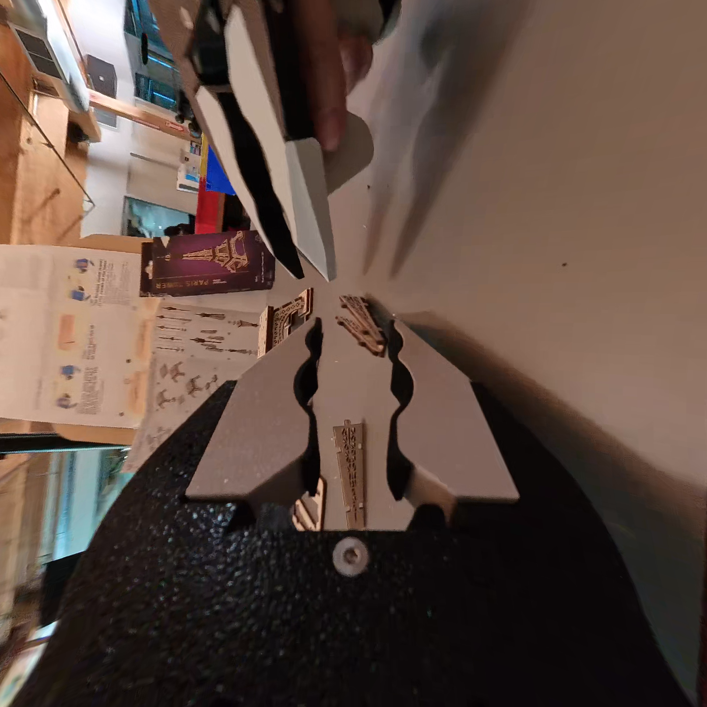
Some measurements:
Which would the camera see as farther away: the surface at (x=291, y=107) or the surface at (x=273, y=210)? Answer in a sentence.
Comparing how far the surface at (x=291, y=107) and the surface at (x=273, y=210) are from the camera, the farther is the surface at (x=273, y=210).
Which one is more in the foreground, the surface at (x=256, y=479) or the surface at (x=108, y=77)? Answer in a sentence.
Of the surface at (x=256, y=479) and the surface at (x=108, y=77), the camera is closer to the surface at (x=256, y=479).
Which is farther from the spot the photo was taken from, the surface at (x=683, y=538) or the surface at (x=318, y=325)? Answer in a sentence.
Of the surface at (x=683, y=538) and the surface at (x=318, y=325), the one with the larger depth is the surface at (x=318, y=325).
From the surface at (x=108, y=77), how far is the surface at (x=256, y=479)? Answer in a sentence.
The surface at (x=108, y=77) and the surface at (x=256, y=479) are 7945 millimeters apart.
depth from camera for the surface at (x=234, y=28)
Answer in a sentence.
The surface at (x=234, y=28) sits 108 millimeters from the camera.
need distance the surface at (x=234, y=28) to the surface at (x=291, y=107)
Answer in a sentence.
Taking depth into account, the surface at (x=234, y=28) and the surface at (x=291, y=107) are 33 millimeters apart.
